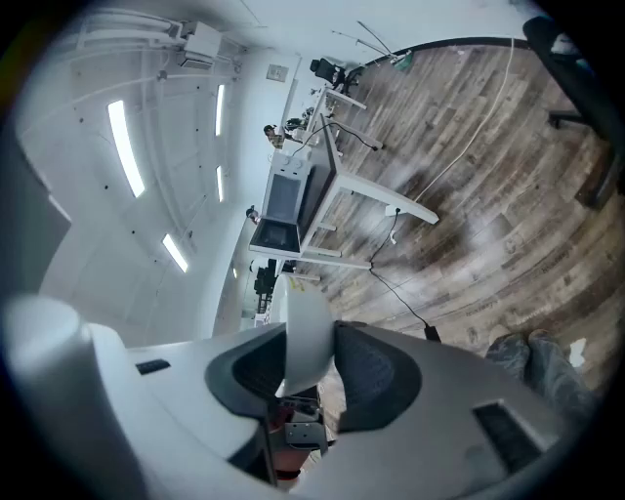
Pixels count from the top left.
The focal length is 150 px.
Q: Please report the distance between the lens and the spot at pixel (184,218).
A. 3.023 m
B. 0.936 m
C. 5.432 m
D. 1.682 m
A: A
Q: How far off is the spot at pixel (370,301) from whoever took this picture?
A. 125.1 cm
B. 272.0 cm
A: A
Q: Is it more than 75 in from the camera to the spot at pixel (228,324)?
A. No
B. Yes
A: B
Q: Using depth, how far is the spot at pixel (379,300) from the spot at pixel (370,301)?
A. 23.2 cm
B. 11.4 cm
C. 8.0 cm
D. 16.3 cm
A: B
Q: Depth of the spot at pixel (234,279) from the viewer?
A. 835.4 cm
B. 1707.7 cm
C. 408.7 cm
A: C
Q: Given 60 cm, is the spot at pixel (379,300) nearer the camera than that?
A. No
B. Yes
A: A
